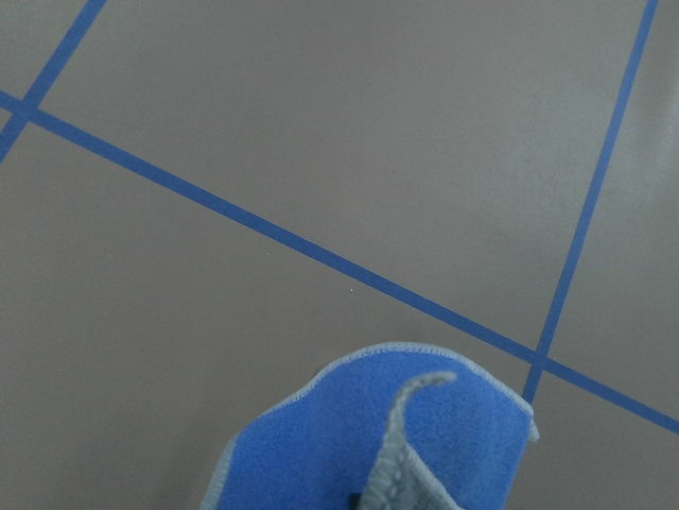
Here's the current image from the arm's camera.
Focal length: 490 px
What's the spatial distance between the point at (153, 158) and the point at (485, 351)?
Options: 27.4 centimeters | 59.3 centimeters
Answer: 27.4 centimeters
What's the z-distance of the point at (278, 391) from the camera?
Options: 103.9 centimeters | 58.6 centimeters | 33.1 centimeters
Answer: 33.1 centimeters
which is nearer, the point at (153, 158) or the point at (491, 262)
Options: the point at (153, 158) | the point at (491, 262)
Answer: the point at (153, 158)
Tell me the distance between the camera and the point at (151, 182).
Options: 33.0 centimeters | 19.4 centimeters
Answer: 33.0 centimeters
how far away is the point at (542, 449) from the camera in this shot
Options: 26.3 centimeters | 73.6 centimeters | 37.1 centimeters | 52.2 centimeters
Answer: 37.1 centimeters
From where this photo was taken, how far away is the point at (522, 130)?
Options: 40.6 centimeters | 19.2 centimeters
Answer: 40.6 centimeters
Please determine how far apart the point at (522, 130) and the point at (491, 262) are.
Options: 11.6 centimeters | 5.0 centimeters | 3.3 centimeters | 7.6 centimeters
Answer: 11.6 centimeters
